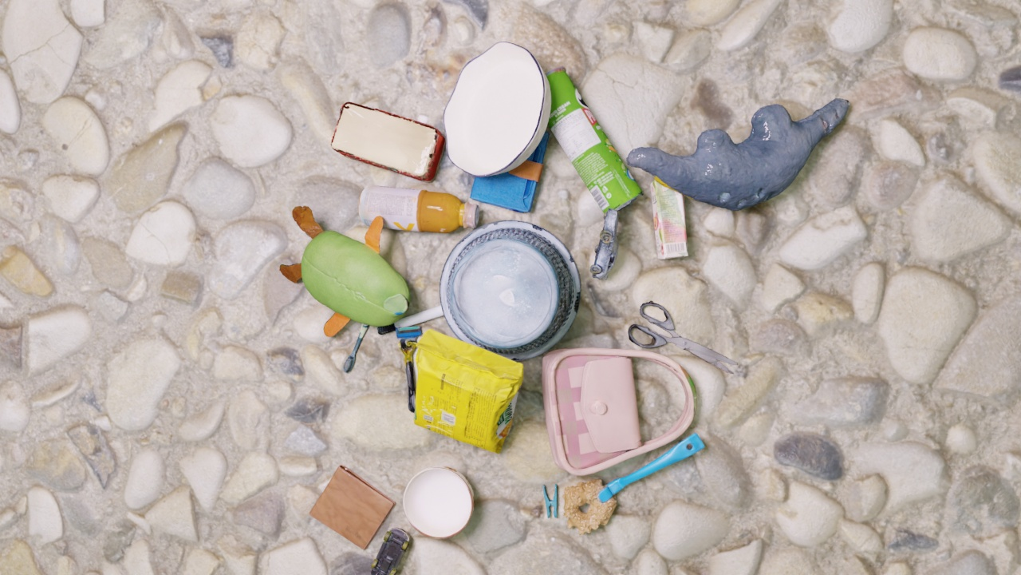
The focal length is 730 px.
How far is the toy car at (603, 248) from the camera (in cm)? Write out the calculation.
Edge pixels: (617, 210), (598, 278)
Physical size across the line of sight ≈ 10.8 cm
Size in the image = √((617 - 598)² + (278 - 210)²) = 71 px
Distance from the camera = focal length × physical size / size in the image = 730 × 10.8 / 71 = 111.0 cm
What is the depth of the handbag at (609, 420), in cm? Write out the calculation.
Edge pixels: (544, 411), (694, 411)
Physical size across the line of sight ≈ 23.3 cm
Size in the image = 694 - 544 = 150 px
Distance from the camera = focal length × physical size / size in the image = 730 × 23.3 / 150 = 113.4 cm
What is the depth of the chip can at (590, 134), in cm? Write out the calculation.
Edge pixels: (547, 74), (630, 202)
Physical size across the line of sight ≈ 23.5 cm
Size in the image = √((630 - 547)² + (202 - 74)²) = 153 px
Distance from the camera = focal length × physical size / size in the image = 730 × 23.5 / 153 = 112.1 cm
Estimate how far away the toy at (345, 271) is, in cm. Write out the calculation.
Edge pixels: (279, 271), (397, 271)
Physical size across the line of sight ≈ 18.8 cm
Size in the image = 397 - 279 = 118 px
Distance from the camera = focal length × physical size / size in the image = 730 × 18.8 / 118 = 116.3 cm
